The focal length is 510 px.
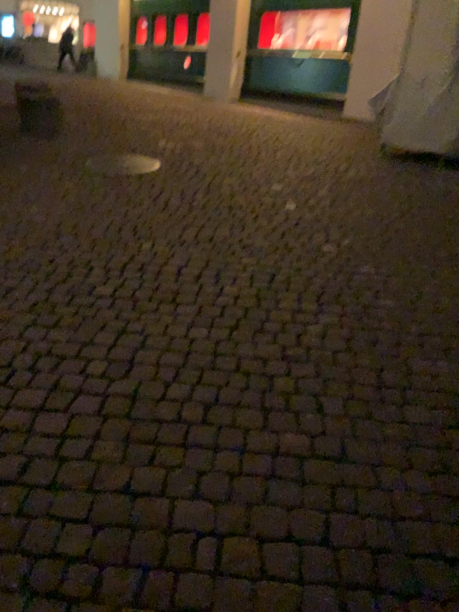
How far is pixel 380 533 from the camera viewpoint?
4.58 ft

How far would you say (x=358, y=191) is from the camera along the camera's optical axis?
4312mm

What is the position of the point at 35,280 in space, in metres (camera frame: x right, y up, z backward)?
(-1.06, 0.11, -2.81)

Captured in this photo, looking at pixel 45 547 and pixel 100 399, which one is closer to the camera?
pixel 45 547

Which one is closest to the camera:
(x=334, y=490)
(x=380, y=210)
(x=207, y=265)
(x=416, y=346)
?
(x=334, y=490)

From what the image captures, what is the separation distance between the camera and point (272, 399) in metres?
1.95

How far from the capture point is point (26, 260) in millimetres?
3057

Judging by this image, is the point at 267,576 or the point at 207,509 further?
the point at 207,509

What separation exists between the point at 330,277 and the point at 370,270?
29 centimetres

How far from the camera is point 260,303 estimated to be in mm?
2627

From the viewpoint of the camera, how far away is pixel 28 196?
12.9 ft

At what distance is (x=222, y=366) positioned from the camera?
213cm

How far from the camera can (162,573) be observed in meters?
1.27

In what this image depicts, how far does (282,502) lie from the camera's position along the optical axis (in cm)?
153

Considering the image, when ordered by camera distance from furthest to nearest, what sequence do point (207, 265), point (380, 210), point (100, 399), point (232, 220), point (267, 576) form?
point (380, 210) > point (232, 220) > point (207, 265) > point (100, 399) > point (267, 576)

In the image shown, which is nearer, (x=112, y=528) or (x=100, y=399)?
(x=112, y=528)

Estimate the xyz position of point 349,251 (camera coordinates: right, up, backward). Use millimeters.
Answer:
(792, 317, -3359)

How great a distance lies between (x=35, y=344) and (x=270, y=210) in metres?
2.26

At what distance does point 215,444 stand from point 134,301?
1089 millimetres

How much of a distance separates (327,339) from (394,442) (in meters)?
0.65

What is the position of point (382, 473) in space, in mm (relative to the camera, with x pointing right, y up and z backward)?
(492, -556, -1634)

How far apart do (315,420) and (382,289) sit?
120cm

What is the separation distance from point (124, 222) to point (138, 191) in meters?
0.76
